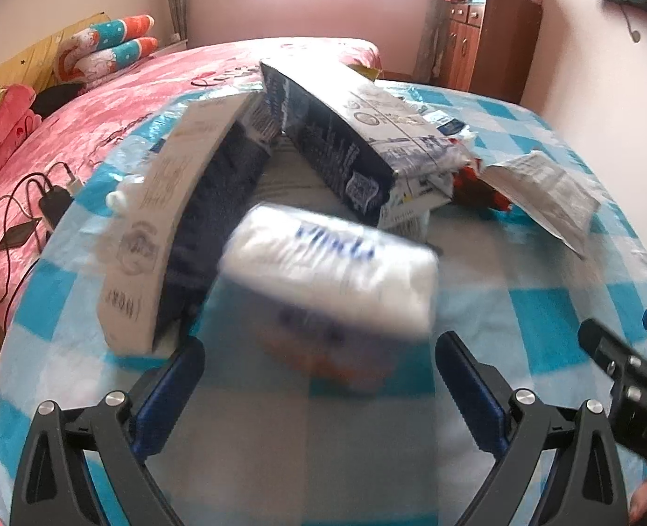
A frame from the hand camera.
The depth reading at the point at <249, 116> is 0.117m.
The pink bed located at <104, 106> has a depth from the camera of 0.712m.
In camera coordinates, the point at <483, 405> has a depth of 0.069m.
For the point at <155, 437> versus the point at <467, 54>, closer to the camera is the point at <155, 437>.
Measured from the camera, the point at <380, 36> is 1.784m away.
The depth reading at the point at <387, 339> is 0.060m.
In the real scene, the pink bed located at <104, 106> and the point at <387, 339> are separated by 1.212m, point to point.
